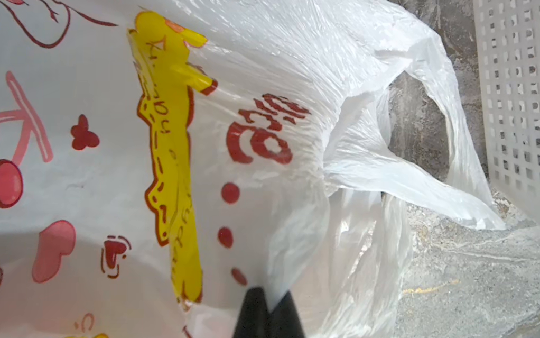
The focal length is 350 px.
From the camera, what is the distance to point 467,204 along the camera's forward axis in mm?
268

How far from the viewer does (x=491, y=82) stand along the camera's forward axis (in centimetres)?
26.8

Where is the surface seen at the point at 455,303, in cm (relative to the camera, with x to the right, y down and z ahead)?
(15.3, 10.1, 31.2)

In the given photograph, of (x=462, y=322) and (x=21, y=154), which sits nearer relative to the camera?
(x=21, y=154)

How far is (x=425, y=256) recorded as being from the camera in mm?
301

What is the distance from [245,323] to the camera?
8.6 centimetres

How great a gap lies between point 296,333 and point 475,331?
303 mm

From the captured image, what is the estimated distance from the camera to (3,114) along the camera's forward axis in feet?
0.664

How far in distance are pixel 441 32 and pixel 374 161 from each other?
0.123m

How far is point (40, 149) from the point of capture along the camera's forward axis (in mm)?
201

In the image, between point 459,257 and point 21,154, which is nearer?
point 21,154

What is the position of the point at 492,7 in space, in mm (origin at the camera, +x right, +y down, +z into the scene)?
(167, -113, 251)

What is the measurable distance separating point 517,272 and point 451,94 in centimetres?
15.9

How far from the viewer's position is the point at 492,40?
0.259 metres

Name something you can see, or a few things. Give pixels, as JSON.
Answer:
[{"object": "white bag", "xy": [80, 74]}]

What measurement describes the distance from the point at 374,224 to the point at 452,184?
0.262ft

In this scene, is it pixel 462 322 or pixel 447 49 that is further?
pixel 462 322

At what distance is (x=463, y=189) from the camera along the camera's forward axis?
0.279 m
